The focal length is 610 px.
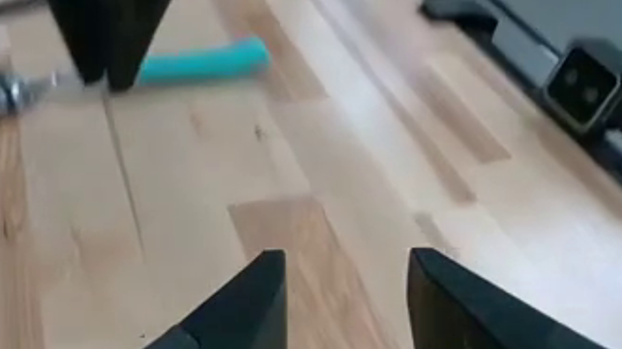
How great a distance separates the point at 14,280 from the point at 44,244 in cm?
2.0

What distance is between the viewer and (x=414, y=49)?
44.2cm

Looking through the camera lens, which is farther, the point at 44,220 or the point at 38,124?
the point at 38,124

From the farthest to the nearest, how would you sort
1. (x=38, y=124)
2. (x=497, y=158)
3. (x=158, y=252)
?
(x=497, y=158)
(x=38, y=124)
(x=158, y=252)

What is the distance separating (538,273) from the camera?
0.985 ft

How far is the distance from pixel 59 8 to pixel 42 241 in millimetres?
103

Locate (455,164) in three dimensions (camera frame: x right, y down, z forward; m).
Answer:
(0.083, -0.006, 0.353)

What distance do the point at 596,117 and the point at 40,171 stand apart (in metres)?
0.322

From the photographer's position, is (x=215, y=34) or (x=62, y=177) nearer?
(x=62, y=177)

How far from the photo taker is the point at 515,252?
309 mm

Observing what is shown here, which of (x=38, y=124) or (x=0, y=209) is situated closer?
(x=0, y=209)

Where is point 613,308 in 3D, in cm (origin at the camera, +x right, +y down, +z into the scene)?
(14.5, 6.4, 29.3)

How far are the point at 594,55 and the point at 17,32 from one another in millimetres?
352

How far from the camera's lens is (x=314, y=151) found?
1.108ft

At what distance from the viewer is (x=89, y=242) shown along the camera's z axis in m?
0.262

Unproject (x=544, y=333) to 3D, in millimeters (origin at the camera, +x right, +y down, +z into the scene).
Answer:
(28, 19, 73)

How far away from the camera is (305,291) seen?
0.870 ft

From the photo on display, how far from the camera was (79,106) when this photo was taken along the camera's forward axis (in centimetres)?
32.7

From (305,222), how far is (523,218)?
0.399ft

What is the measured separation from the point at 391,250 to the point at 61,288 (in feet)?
0.487

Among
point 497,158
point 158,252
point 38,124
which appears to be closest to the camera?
point 158,252

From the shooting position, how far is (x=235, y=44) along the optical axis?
40.4 centimetres

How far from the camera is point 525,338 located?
71 millimetres
